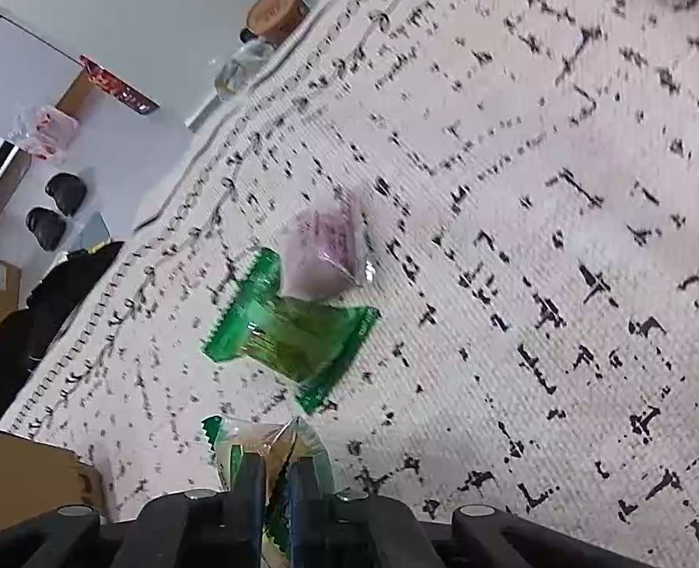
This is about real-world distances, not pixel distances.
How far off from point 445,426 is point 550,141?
11.7 centimetres

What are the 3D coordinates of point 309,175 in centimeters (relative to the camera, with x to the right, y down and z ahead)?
(-2.1, -5.8, 30.4)

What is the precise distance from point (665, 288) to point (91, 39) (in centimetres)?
127.5

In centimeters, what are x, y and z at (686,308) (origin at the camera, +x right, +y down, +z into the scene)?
(10.4, 0.6, 15.7)

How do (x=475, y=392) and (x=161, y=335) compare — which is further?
(x=161, y=335)

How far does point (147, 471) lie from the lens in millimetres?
308

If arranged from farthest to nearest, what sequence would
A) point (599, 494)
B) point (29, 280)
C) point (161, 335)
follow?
point (29, 280) > point (161, 335) > point (599, 494)

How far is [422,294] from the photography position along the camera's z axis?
23.8 centimetres

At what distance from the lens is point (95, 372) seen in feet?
1.303

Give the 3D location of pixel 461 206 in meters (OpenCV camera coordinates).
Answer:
(0.044, -0.031, 0.224)

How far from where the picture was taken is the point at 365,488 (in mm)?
219

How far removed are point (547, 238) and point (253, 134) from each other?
21.6 centimetres

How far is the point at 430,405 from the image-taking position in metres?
0.218

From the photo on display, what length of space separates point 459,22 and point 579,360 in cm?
18.4

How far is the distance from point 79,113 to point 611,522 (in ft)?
8.224

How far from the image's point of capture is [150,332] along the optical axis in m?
0.361

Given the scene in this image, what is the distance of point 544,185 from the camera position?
0.671 feet

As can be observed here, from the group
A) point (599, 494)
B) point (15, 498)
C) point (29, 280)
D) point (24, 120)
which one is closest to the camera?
point (599, 494)

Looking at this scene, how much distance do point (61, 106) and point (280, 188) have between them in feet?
7.733

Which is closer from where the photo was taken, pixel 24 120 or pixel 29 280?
pixel 29 280

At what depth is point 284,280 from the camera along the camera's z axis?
245mm

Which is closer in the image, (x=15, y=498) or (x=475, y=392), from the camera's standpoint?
(x=475, y=392)

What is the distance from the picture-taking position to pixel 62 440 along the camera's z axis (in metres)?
0.395
